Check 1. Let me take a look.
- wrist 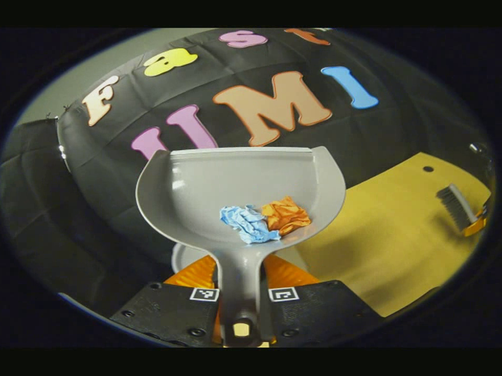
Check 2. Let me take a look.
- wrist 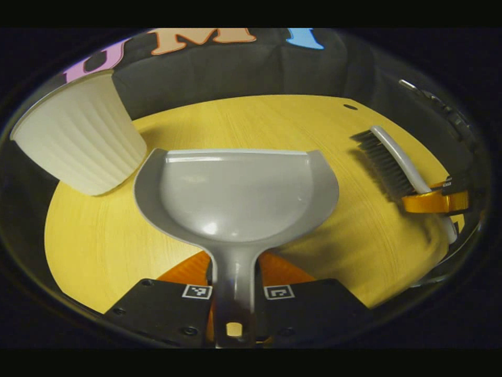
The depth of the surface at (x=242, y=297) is 9 cm.
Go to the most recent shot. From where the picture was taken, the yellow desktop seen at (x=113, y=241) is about 14 cm away.
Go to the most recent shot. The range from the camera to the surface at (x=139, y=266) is 12 cm.
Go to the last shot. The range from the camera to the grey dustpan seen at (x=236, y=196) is 17 cm.
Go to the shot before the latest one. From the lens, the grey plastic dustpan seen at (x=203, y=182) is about 17 cm away.
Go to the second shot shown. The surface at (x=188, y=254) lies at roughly 14 cm from the camera.
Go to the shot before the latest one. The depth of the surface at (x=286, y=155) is 18 cm.
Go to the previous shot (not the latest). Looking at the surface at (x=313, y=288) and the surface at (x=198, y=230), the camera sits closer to the surface at (x=313, y=288).
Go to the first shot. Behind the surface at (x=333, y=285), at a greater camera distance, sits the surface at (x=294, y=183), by 11 cm.
